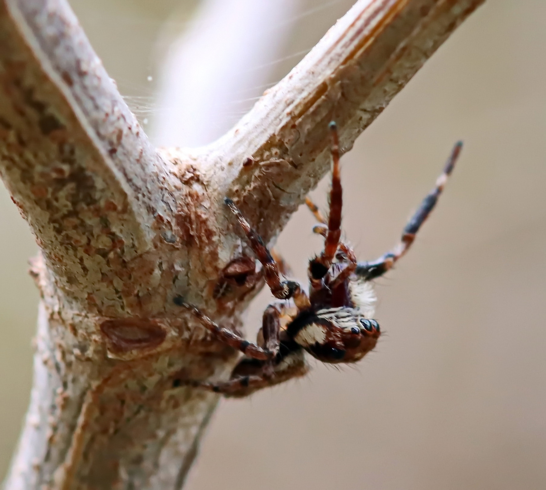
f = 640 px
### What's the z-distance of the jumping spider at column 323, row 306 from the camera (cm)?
2.1 centimeters.

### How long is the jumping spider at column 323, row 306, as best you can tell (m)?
0.011 meters.

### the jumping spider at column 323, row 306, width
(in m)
0.007 meters.

